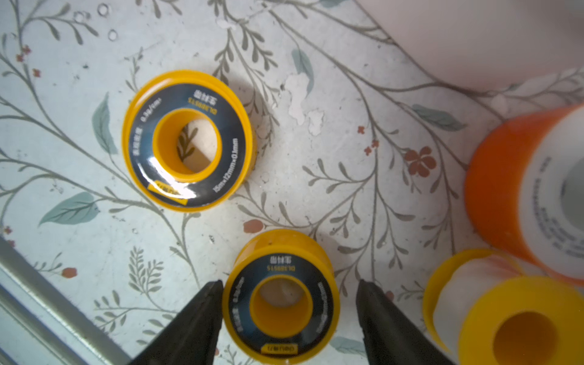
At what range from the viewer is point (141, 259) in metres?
0.112

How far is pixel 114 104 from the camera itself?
0.105m

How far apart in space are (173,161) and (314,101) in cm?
7.4

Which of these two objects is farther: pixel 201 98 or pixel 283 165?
pixel 283 165

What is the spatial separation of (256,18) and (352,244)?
0.388ft

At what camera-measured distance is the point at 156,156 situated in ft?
0.288

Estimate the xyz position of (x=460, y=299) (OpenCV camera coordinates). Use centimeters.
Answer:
(8.0, 5.3, 9.6)

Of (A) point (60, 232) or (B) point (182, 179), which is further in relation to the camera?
(A) point (60, 232)

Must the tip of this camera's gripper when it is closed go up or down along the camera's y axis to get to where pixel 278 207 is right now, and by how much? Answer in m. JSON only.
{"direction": "up", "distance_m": 0.036}

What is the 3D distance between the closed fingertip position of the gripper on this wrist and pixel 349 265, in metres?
0.036

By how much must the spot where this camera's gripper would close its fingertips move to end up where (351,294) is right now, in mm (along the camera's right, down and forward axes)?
(34, 9, 18)

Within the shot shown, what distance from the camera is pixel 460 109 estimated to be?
0.103 metres

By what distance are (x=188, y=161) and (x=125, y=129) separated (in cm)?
2.8

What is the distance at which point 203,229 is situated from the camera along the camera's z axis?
0.110 m

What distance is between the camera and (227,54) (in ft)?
0.336

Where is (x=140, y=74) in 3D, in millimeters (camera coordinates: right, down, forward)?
(-76, -49, 104)

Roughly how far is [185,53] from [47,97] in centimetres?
7.6

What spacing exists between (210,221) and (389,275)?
0.101 m

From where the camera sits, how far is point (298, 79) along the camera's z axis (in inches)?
4.06

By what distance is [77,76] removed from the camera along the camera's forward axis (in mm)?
104

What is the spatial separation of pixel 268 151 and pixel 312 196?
1.26 inches

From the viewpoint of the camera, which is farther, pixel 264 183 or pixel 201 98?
pixel 264 183

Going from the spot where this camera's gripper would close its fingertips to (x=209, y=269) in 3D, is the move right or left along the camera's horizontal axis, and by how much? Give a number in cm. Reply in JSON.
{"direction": "left", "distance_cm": 4.4}

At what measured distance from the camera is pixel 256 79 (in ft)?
0.339

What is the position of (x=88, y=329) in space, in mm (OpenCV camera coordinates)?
(-113, 79, 115)
